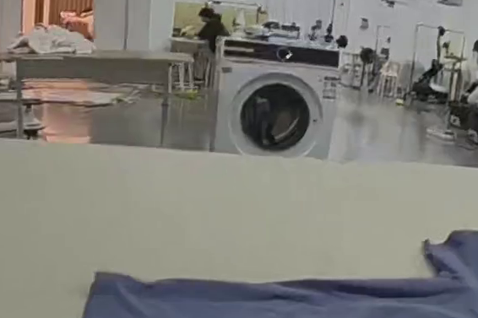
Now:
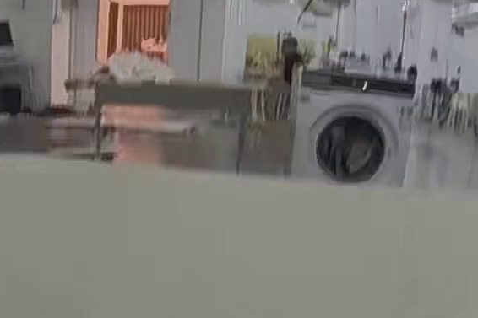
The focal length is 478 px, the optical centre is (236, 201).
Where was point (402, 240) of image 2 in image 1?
[321, 213]
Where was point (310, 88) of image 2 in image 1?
[233, 59]
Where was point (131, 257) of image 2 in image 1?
[40, 241]
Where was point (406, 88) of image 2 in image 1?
[331, 57]
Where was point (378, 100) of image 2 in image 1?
[303, 69]
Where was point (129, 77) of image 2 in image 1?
[50, 51]
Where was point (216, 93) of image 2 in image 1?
[142, 64]
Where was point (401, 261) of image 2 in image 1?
[319, 235]
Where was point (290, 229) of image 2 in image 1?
[206, 204]
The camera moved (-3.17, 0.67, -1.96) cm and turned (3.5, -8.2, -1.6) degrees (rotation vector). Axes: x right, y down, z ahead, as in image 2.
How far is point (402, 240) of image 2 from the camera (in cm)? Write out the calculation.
Match in image 1: (321, 213)
Lens distortion: too large to triangulate
Estimated depth ≈ 82.5 cm
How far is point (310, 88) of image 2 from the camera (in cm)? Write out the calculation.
Match in image 1: (233, 59)
Lens distortion: small
Without the rotation = (233, 59) rotated by (-3.5, 8.2, 1.6) degrees = (305, 90)
Parallax in x = 305 - 310 = -5 px, too small to triangulate
Estimated depth ≈ 227.4 cm
